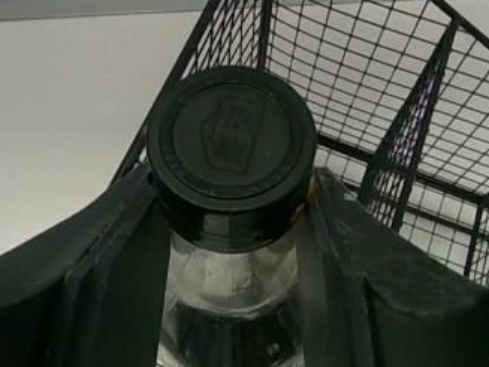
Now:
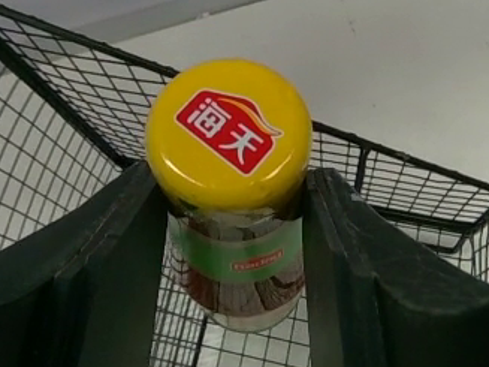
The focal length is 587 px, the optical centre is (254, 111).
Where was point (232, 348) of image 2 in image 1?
hidden
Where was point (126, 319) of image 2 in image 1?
on the gripper
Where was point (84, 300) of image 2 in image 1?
on the gripper
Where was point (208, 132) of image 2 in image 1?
moved
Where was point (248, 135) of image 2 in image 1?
moved
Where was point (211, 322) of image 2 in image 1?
hidden
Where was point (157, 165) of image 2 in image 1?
moved
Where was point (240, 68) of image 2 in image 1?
moved
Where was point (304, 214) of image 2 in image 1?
on the gripper
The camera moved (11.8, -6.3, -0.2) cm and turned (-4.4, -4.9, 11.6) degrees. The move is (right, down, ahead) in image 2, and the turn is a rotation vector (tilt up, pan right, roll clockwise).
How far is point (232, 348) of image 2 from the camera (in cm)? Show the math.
In image 1: hidden, so can't triangulate
Depth ≈ 36.9 cm
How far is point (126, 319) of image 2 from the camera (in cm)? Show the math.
In image 1: it moves with the camera, so can't triangulate
Depth ≈ 9.8 cm
